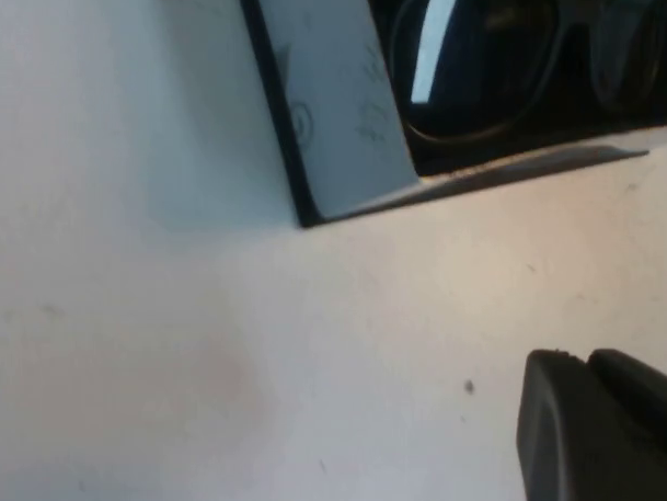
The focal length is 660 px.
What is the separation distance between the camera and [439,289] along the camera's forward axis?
0.190 metres

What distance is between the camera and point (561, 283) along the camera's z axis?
22.1 centimetres

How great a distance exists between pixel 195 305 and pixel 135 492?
41mm

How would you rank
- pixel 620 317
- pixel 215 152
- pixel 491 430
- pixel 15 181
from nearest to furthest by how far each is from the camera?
pixel 15 181 → pixel 215 152 → pixel 491 430 → pixel 620 317

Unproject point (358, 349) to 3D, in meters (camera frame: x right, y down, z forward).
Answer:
(0.007, 0.026, 0.170)

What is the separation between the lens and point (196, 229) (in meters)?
0.156

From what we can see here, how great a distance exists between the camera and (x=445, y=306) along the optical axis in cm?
19.0

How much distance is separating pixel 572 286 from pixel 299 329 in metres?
0.107

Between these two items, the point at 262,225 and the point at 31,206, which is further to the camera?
the point at 262,225

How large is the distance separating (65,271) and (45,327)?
0.48 inches

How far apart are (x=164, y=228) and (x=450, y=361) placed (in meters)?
0.088

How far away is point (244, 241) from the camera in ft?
0.531

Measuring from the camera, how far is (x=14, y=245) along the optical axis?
133 mm

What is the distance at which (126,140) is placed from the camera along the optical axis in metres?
0.151

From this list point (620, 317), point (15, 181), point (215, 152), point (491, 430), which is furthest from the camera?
point (620, 317)

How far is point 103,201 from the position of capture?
145 millimetres

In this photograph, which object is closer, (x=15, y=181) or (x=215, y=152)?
(x=15, y=181)

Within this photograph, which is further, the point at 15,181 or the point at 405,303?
the point at 405,303

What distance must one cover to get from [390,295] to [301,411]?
0.135 ft

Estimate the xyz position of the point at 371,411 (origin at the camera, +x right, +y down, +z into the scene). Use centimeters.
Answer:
(1.0, 4.1, 17.0)

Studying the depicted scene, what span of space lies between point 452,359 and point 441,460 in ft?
0.092

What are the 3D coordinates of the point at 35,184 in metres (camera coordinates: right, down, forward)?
(-0.062, -0.014, 0.138)

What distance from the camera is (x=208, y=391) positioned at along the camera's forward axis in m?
0.149
